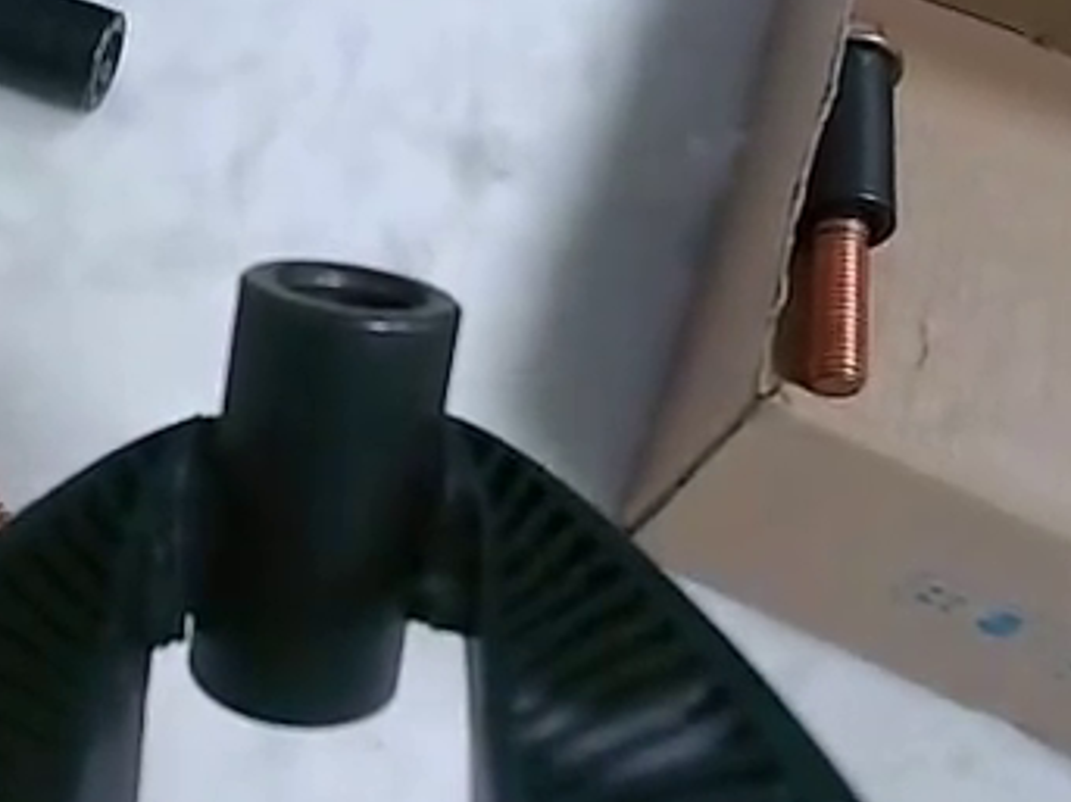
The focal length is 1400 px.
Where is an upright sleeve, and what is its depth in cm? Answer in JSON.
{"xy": [338, 360], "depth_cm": 11.2}
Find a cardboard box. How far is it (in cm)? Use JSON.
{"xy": [1010, 594], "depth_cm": 18.3}
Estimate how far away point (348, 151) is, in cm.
24.1
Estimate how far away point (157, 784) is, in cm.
18.2
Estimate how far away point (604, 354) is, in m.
0.23
